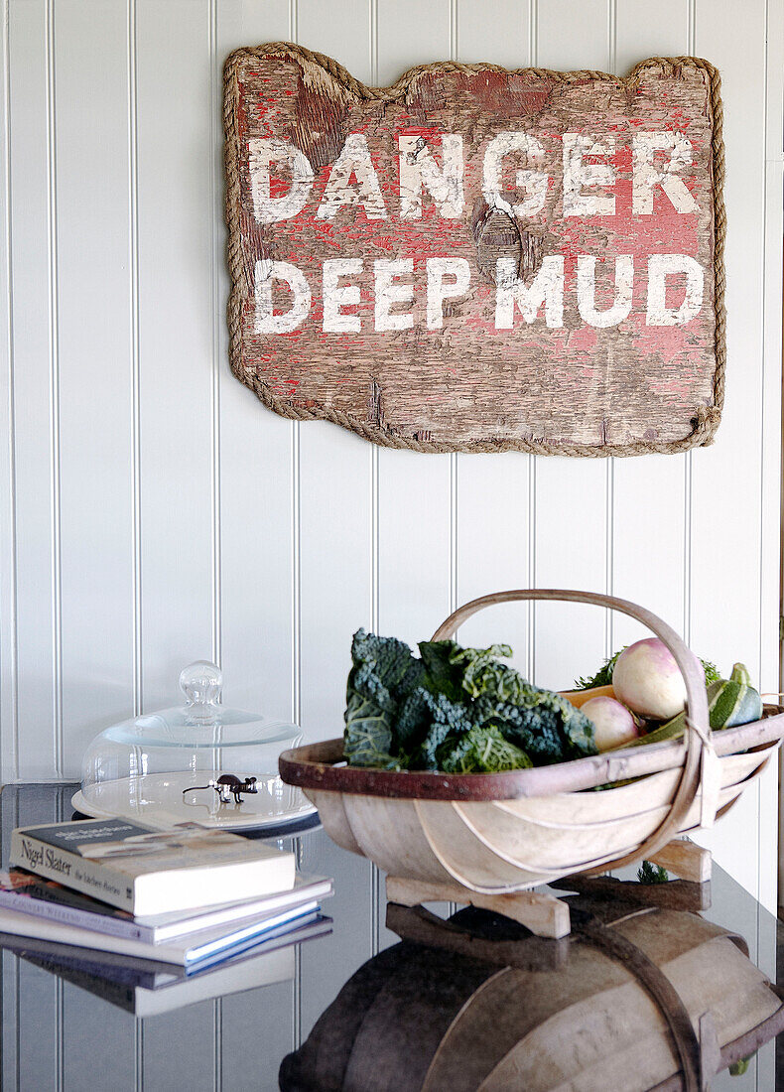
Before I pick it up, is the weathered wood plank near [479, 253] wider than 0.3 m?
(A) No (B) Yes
B
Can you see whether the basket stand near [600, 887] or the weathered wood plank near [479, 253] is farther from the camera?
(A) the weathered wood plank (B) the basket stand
A
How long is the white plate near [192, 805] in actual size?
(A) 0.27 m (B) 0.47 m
A
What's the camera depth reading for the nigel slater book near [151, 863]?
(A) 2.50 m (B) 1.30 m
B
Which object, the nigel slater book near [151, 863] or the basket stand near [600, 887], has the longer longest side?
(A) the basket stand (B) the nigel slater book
A
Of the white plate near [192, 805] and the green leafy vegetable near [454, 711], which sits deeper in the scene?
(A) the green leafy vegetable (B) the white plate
B
